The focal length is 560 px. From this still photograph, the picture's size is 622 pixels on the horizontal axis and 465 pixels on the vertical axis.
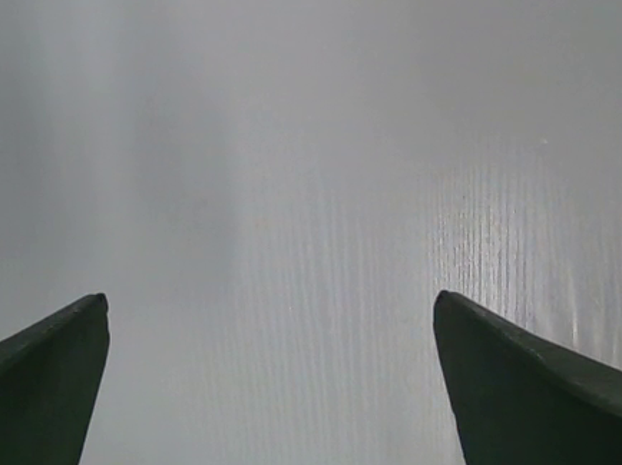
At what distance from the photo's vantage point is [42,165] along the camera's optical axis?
275mm

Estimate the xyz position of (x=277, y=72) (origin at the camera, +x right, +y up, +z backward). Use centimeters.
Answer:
(-1.7, 8.0, -28.2)

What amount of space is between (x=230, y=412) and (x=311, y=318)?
2.64 inches

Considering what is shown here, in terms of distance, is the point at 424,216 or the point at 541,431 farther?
the point at 424,216

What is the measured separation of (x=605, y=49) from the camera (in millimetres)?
294

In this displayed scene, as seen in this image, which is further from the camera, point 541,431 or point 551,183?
point 551,183

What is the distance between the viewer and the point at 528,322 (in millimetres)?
303

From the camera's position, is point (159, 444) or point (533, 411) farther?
point (159, 444)

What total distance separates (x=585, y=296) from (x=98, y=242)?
25.7 cm

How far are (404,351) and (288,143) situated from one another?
0.125 metres

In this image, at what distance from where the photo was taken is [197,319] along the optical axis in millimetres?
289

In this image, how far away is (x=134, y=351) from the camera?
0.287 metres

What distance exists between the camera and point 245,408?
295 mm

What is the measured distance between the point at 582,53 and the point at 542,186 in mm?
70

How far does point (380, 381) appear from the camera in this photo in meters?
0.300

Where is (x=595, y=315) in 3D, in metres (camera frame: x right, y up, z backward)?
(0.151, -0.044, -0.306)

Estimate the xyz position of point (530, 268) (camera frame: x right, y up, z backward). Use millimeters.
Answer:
(115, -19, -301)

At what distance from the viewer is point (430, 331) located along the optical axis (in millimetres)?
299

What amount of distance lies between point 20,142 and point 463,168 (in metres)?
0.226

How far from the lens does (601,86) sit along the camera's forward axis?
0.968 ft

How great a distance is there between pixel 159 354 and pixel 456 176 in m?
0.180
